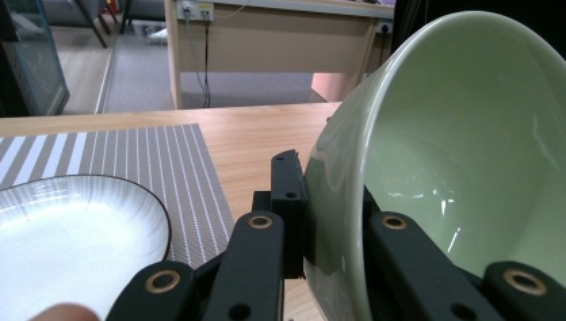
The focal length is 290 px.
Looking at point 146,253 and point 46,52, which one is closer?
point 146,253

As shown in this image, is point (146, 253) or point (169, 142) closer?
point (146, 253)

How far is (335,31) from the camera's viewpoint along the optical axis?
1.733 m

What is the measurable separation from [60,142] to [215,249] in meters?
0.268

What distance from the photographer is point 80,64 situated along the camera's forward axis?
7.684 ft

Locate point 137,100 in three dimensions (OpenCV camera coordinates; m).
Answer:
(-0.970, -0.398, 1.939)

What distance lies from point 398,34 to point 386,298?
5.484ft

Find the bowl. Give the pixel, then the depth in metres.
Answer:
(462,148), 0.119 metres

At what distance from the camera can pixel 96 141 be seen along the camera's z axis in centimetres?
38.7

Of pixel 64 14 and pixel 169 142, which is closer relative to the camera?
pixel 169 142

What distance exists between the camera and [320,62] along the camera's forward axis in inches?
71.75

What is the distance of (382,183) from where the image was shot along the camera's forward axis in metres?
0.147

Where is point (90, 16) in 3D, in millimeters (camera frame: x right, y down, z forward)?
(-1826, -1360, 2734)

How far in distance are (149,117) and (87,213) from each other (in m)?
0.220

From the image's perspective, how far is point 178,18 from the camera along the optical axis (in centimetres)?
140.0

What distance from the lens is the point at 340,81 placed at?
7.152 feet

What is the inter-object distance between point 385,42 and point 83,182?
6.473 feet

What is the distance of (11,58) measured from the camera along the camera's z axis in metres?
1.072
